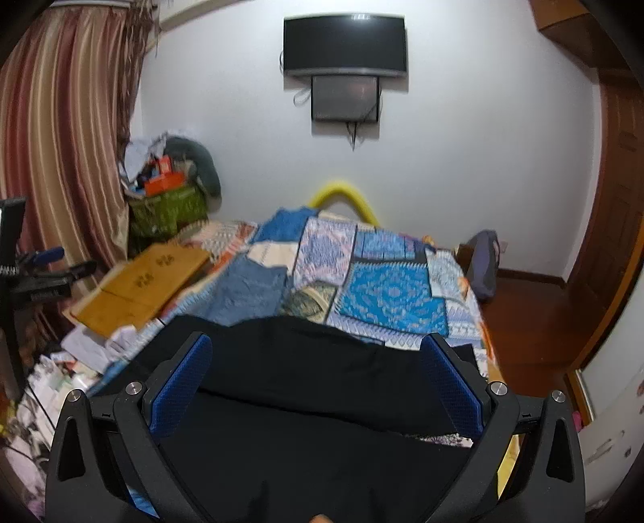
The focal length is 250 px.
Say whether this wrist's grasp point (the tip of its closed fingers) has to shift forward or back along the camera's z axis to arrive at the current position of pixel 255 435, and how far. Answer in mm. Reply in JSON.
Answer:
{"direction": "forward", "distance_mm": 113}

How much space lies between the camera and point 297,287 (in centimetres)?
64.4

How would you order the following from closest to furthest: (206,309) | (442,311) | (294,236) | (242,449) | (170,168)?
(242,449) < (442,311) < (206,309) < (294,236) < (170,168)

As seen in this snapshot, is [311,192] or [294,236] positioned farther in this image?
[311,192]

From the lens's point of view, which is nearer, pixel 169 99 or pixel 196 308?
pixel 196 308

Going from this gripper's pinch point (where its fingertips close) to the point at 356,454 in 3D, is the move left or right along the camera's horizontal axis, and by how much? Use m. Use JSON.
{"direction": "right", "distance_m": 0.049}

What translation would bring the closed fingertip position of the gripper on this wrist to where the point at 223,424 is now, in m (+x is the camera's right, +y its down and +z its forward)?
(-0.116, 0.160, 0.120)

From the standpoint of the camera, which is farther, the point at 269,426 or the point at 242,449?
the point at 269,426

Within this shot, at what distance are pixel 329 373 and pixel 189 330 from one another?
0.304 metres

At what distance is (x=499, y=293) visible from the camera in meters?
1.429

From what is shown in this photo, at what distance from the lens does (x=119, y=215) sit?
131.6cm

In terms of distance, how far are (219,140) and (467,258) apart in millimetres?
1697

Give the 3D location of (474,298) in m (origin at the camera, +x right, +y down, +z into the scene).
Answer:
(0.463, 0.092, 0.611)

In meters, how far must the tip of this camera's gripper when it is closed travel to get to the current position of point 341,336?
0.280

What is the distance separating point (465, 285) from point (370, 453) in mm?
582

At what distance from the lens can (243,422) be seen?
0.257m

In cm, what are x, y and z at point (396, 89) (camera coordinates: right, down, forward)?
(47.9, -105.4, 113.7)

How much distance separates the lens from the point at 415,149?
131.1 cm

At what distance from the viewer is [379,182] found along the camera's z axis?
1.479 metres

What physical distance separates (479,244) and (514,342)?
0.669 meters

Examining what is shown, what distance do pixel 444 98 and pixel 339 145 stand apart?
29.50 inches

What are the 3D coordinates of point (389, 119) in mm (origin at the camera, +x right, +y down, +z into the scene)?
(442, -884, 1250)

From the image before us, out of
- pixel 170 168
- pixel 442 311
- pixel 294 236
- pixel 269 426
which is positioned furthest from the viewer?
pixel 170 168

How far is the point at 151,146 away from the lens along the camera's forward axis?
142.3 cm

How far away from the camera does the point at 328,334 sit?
1.301 feet

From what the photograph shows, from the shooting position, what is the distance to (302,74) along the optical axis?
1133 millimetres

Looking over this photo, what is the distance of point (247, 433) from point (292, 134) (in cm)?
157.6
